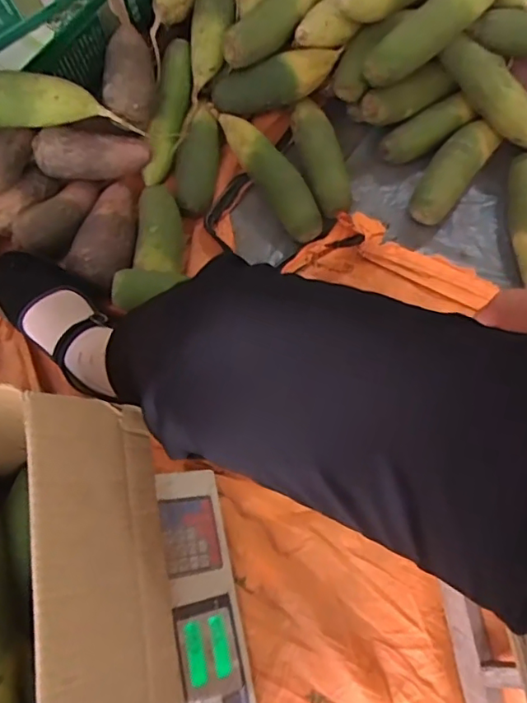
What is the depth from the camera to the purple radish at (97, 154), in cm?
73.2
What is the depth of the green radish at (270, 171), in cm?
75.6
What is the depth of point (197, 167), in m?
0.736
